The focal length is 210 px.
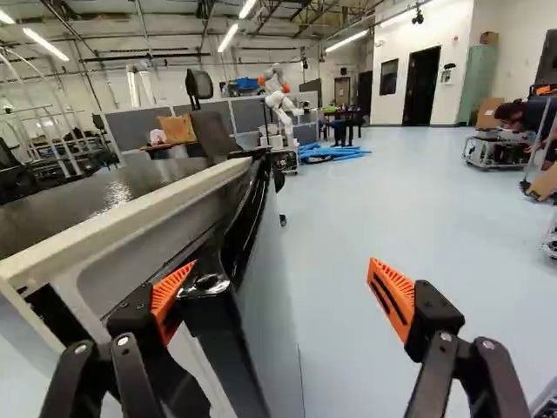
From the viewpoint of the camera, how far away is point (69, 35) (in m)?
4.527

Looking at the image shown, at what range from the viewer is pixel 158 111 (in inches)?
111.06

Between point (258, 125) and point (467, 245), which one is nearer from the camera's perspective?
point (467, 245)

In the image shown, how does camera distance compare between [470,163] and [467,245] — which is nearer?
[467,245]

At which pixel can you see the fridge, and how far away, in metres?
(123, 219), 0.232 metres

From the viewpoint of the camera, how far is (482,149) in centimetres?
248.2

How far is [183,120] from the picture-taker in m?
2.595

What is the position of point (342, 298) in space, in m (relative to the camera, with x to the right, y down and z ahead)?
(0.281, 0.410, 1.058)

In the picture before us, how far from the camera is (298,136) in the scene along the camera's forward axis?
4.007m

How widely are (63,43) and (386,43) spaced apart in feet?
27.934

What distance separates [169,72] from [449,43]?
24.524ft

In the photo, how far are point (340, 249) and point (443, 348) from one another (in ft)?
4.501

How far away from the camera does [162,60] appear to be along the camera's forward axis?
5.775 metres

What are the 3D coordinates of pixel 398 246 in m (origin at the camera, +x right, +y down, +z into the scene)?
(0.754, 0.193, 1.410)

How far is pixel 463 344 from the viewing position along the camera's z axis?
105 millimetres

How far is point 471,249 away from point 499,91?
6.176 m

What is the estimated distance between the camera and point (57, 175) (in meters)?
3.887

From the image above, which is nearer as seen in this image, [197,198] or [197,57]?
[197,198]
